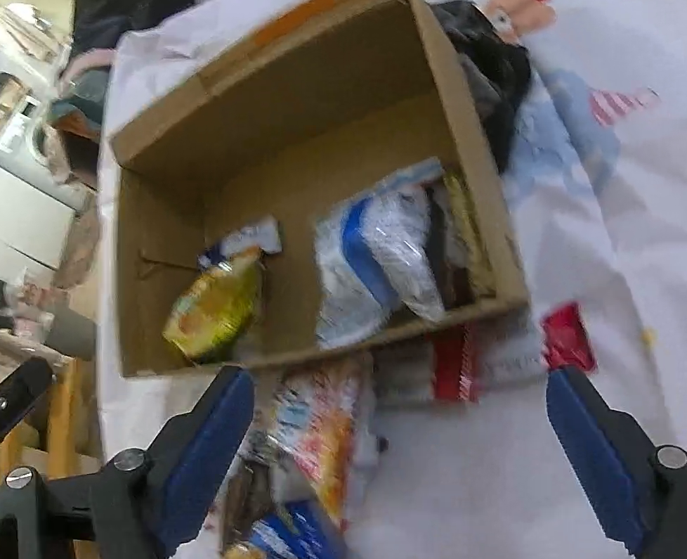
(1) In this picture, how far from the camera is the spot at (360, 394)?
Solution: 9 in
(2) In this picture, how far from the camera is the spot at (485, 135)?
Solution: 11 in
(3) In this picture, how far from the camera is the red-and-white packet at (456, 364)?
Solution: 9 in
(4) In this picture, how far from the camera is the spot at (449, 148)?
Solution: 11 in
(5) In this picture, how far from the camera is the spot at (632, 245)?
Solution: 8 in
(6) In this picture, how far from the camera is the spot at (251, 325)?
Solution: 13 in
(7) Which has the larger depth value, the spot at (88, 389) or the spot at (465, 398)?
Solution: The spot at (88, 389)
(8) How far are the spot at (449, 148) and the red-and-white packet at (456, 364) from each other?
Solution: 6 in
